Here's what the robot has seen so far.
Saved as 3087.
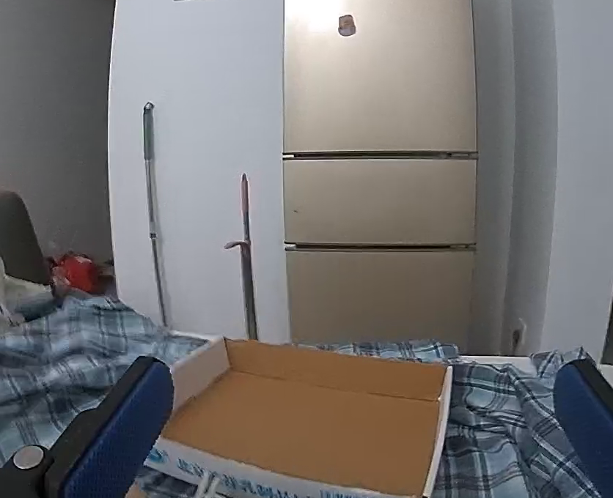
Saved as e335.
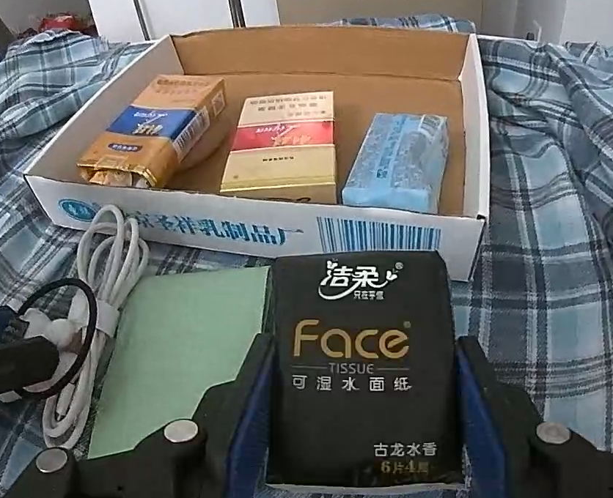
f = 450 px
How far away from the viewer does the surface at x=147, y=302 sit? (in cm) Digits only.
18.9
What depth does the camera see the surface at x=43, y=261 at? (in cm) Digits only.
22.7
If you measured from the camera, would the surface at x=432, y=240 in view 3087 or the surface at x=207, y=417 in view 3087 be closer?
surface at x=207, y=417 in view 3087
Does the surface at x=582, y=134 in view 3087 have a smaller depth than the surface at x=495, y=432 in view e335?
no
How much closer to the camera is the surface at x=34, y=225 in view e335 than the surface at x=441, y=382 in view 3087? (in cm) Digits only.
15.0
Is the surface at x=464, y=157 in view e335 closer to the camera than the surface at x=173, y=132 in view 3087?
yes
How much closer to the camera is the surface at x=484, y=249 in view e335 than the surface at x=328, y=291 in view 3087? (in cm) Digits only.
105.3
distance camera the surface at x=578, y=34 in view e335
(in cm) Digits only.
99.0
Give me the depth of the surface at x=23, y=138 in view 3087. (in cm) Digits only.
260.1
